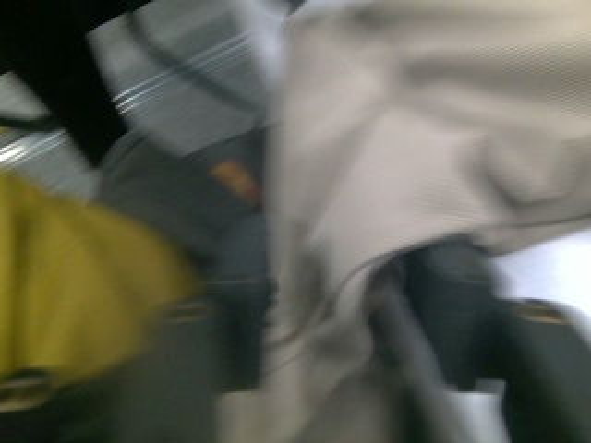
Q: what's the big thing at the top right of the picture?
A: a piece of light beige fabric
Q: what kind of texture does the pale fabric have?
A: it has a fine woven texture with soft folds and creases.
Q: Distance of the surface at (551, 170) from camera < 20 centimeters? Write 1 for yes and 0 for no.
A: 1
Q: The point seen at (13, 277) is how far from the camera? In centimeters, please.
A: 19.2
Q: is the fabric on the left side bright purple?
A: no, it's yellow
Q: Straight-line distance, the point seen at (13, 277) to the surface at (111, 179)? In centimeters, please.
A: 8.9
